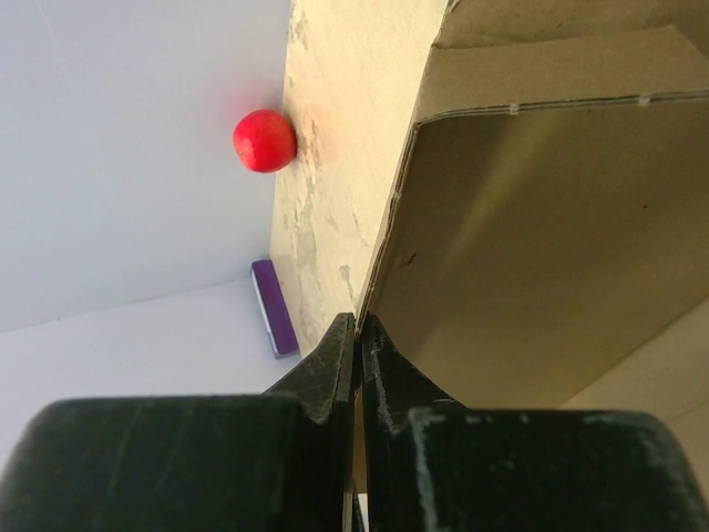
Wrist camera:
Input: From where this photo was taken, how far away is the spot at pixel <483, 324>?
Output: Somewhere near 170 mm.
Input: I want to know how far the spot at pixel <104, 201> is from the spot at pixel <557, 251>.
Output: My estimate is 624 mm.
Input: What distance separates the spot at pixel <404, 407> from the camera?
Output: Its depth is about 74 mm.
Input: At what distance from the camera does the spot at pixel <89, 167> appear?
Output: About 543 mm from the camera.
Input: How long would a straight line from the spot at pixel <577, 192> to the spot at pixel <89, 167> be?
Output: Close to 592 mm.
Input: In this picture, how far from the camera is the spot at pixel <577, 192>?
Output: About 129 mm.
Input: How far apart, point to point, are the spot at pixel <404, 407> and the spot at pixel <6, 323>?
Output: The distance is about 892 mm.
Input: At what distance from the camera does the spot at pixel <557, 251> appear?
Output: I'd estimate 146 mm.
